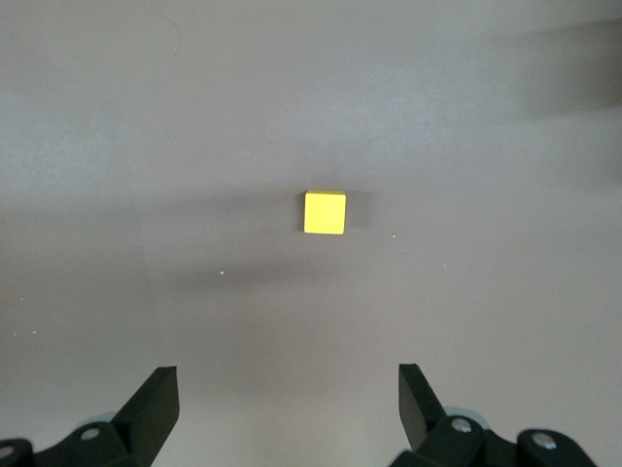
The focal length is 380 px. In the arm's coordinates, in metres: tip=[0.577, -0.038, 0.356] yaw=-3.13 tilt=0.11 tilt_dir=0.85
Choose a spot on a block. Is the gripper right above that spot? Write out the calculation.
Block: pixel (325, 213)
Spot straight below the gripper: (320, 233)
Offset right in the image ~ 0.006 m
Offset up in the image ~ 0.025 m
Image right, in the arm's axes = (cos(yaw), sin(yaw)) = (cos(-3.13), sin(-3.13)) = (-1.000, -0.012)
Image up, in the arm's axes = (-sin(yaw), cos(yaw)) = (0.012, -1.000)
Move = offset right * image right + offset up * image up = 0.006 * (-1.000, -0.012) + 0.025 * (0.012, -1.000) = (-0.006, -0.025) m
New position = tip + move = (0.577, -0.038) + (-0.006, -0.025) = (0.571, -0.063) m
Length of the move = sqrt((-0.006)**2 + (-0.025)**2) = 0.026 m
Lined up (within 0.02 m)? 0.026 >= 0.02, so no
